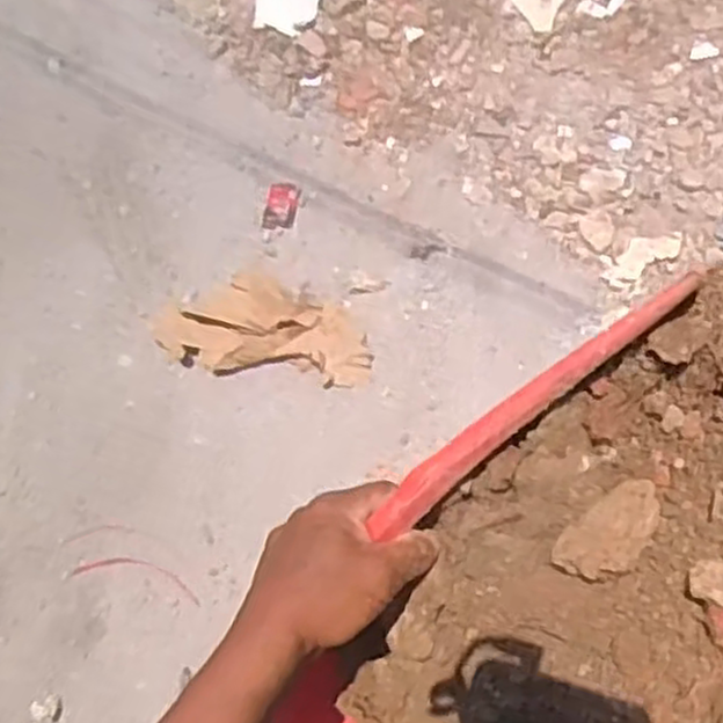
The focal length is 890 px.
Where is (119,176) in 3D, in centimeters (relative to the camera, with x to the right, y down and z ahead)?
(-46.3, -34.7, 192.6)

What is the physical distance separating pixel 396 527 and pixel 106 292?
1.43 m

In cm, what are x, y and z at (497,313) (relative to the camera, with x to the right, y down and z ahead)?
(25.3, -7.7, 161.5)

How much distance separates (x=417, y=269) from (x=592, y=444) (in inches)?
48.26

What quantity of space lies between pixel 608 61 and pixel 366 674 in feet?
4.94

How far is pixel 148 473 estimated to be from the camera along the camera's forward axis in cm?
161.7

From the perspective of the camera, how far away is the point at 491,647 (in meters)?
0.50

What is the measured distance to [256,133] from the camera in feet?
6.26

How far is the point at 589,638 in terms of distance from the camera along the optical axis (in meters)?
0.47

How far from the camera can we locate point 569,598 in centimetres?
46.4

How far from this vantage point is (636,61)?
69.25 inches

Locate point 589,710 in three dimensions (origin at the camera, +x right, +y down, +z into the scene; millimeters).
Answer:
(130, 200, 473)

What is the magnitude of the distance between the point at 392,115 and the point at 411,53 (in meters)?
0.14

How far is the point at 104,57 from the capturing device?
81.67 inches

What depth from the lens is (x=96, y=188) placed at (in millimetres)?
1931

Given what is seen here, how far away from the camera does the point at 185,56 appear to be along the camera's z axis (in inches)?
80.46

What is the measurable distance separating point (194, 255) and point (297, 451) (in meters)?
0.46
